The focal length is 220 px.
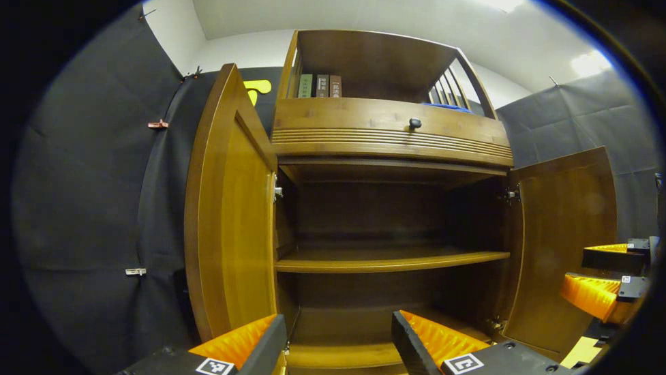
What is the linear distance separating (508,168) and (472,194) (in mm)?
189

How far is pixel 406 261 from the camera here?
1.352ft

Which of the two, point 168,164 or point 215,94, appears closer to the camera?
point 215,94

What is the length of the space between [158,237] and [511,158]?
1.236 m

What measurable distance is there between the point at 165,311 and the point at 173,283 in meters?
0.159

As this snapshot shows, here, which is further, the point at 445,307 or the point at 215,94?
the point at 445,307

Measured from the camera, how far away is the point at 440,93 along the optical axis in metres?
0.829

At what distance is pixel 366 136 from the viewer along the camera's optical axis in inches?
16.63

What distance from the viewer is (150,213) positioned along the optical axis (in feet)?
2.171

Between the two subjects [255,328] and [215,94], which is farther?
[215,94]

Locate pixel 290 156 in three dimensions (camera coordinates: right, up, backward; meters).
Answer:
(-0.083, 0.070, -0.421)

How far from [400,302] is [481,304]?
32.8cm

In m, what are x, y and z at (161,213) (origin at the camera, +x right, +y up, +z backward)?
(-0.707, -0.097, -0.690)

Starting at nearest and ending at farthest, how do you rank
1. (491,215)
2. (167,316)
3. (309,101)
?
(309,101)
(491,215)
(167,316)

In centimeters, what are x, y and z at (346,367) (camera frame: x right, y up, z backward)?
(3.0, -43.1, -31.4)

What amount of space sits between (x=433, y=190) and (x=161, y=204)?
1.094m

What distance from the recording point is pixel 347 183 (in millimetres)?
757

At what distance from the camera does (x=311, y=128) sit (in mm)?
426

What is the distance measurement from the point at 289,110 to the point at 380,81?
2.083ft

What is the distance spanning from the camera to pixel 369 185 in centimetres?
76.2

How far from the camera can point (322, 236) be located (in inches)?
28.21

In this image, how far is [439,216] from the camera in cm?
75.1

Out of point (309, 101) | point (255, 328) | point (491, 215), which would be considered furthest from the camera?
point (491, 215)
